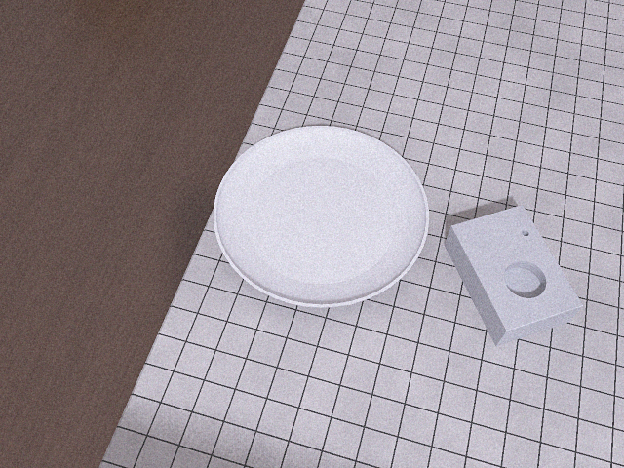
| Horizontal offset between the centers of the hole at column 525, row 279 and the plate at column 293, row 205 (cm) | 16.6 |
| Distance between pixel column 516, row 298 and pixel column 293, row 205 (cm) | 19.3 |
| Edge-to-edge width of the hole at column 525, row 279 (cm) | 3.1 |
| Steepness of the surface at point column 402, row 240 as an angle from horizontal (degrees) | 18 |
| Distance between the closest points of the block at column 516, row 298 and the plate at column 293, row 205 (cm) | 1.6 |
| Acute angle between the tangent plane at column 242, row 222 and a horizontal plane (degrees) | 15 |
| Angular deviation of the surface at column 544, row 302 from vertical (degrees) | 90 |
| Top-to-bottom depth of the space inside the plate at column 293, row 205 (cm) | 1.3 |
